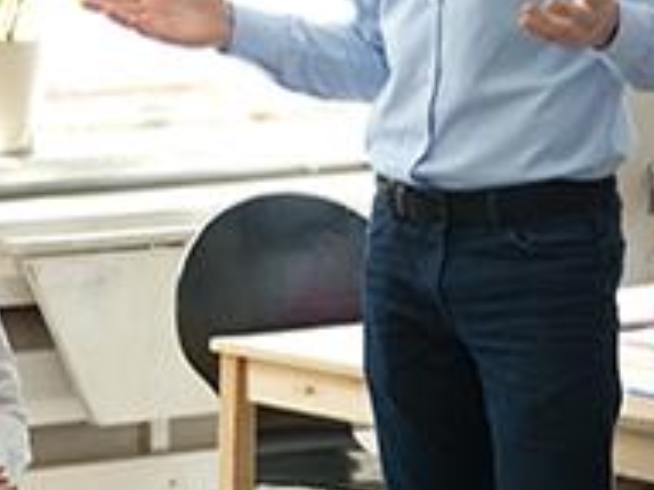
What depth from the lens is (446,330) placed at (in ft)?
12.9

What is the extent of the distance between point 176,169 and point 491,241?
7.50 feet

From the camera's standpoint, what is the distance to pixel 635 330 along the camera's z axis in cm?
473

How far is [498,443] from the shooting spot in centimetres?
387

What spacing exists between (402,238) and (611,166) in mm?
242

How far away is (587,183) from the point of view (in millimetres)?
3872

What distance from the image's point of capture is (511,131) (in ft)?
12.6

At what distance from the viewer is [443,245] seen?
12.7ft

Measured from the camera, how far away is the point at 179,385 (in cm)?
580

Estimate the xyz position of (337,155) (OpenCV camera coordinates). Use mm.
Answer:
(18, -157, 6294)

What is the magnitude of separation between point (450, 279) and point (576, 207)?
0.51ft

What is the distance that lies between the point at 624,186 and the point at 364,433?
960 millimetres

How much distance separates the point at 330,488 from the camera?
16.4ft

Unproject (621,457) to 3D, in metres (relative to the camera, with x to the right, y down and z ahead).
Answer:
(0.35, 0.25, 4.26)

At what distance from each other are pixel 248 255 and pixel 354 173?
1163mm

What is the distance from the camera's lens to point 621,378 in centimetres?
423

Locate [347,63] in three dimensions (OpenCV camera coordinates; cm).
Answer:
(2, -21, 413)
